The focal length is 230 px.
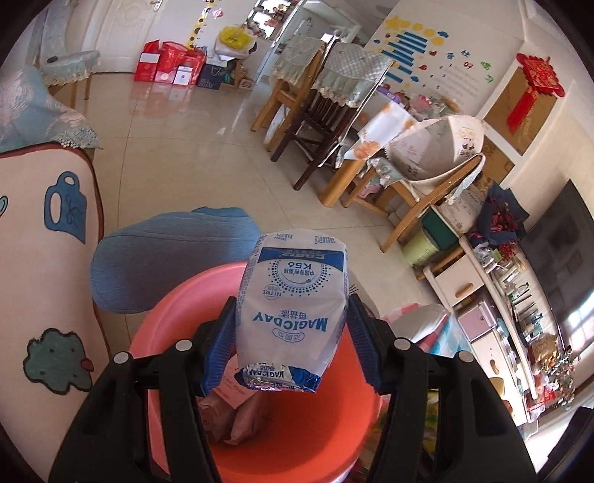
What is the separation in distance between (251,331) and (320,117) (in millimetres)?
1391

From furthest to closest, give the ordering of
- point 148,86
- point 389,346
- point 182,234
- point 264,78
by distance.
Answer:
1. point 264,78
2. point 148,86
3. point 182,234
4. point 389,346

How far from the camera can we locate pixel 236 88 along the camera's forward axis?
2631 mm

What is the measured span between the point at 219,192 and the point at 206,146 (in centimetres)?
47.4

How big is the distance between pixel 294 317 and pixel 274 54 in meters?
3.84

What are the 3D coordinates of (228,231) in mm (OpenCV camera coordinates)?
(-87, -15, 296)

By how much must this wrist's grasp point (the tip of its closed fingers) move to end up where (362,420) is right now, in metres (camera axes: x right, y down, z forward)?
(0.068, 0.137, 0.033)

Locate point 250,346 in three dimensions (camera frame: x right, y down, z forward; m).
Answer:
(-0.019, 0.045, 0.091)

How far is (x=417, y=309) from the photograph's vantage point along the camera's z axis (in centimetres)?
43.7

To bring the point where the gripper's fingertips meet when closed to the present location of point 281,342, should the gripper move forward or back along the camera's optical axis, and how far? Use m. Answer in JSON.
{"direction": "back", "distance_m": 0.039}

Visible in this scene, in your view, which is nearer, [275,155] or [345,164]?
[345,164]

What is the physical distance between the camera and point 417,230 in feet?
5.12

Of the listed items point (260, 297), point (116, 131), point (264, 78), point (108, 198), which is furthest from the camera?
point (264, 78)

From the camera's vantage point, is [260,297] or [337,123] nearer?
[260,297]

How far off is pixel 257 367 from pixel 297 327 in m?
0.03

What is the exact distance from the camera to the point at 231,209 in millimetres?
311

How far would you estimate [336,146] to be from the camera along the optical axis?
1.22 meters

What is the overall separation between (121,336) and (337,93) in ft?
4.44

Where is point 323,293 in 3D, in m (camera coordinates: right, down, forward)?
(0.014, 0.024, 0.105)

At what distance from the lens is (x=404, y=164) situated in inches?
50.64

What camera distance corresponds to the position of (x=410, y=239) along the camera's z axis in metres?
1.63

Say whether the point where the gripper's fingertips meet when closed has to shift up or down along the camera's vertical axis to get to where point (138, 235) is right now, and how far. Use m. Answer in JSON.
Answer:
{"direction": "up", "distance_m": 0.043}

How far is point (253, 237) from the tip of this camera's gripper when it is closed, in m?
0.21

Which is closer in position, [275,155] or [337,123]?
[337,123]

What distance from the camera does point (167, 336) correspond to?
0.500 feet

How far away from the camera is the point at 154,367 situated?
0.06 meters

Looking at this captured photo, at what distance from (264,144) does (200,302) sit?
1.72 m
